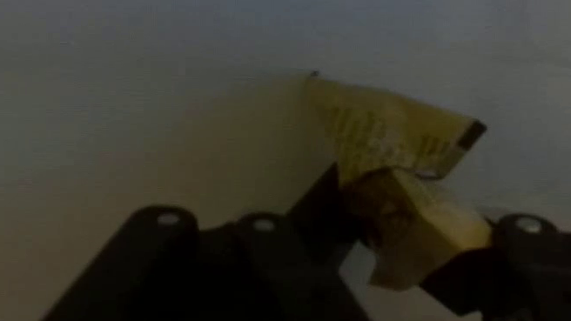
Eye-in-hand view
### Distance, the spot at (131,29) to the spot at (486,190) (cm)? Round it.
10

### Estimate the camera's range to the spot at (131,29). Answer in cm. Round it.
15

### Tell me the distance from the viewpoint to the spot at (486,190). Answer in cm. Round it.
17

### The spot at (277,176) is how far from the camera (cm)? Round it.
17

### Check whether the distance from the camera to the spot at (352,37) exceeds 36 cm. Reply YES or NO.
NO

### Looking at this photo, what's the depth of the spot at (90,73) (cm)? Round it.
15

